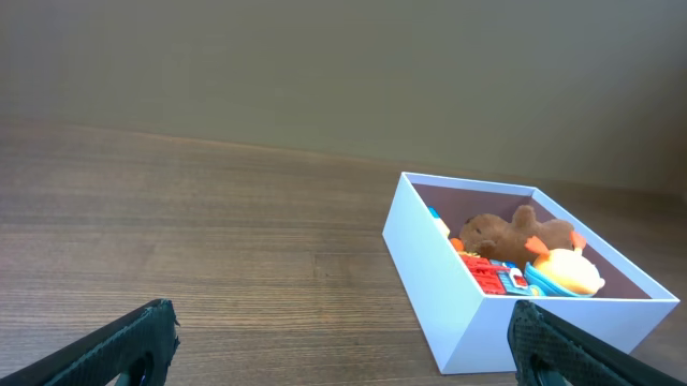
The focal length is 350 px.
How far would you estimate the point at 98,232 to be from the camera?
34.8 cm

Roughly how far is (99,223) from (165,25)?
0.304 meters

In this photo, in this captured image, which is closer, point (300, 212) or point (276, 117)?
point (300, 212)

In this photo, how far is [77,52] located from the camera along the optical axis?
49.4 cm

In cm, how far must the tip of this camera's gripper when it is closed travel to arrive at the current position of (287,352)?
20.7

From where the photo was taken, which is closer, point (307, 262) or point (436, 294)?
point (436, 294)

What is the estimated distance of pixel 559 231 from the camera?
0.356m

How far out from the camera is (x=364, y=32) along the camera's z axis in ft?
1.781

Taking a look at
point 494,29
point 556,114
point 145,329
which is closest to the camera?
point 145,329

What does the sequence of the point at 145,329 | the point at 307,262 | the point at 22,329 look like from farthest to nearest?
the point at 307,262, the point at 22,329, the point at 145,329

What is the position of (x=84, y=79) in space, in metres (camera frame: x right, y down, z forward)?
(-0.388, -0.170, 0.513)

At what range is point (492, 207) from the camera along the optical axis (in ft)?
1.461

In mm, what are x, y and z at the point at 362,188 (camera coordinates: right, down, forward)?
(27, -9, 546)

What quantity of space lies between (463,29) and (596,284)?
43.7cm

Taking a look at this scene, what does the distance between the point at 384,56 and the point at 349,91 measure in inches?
3.16

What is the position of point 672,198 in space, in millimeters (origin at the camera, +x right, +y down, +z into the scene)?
(786, 11, 826)

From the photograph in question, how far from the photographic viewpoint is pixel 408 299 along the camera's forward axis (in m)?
0.353

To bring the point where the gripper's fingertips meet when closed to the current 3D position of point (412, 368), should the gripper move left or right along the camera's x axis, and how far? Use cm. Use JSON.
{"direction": "right", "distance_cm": 5.7}

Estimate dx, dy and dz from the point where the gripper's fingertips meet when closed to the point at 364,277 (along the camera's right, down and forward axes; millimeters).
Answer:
(22, 55, 275)

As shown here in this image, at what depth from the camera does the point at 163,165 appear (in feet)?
1.596

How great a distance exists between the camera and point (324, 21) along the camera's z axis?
0.526 m

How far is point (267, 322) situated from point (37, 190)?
31.4cm

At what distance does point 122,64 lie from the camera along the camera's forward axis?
511mm

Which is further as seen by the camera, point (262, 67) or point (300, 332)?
point (262, 67)

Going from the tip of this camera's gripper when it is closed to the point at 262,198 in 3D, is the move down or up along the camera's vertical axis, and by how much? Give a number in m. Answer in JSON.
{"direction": "up", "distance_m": 0.027}

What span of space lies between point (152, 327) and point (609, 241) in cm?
67.5

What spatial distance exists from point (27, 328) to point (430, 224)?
0.323 metres
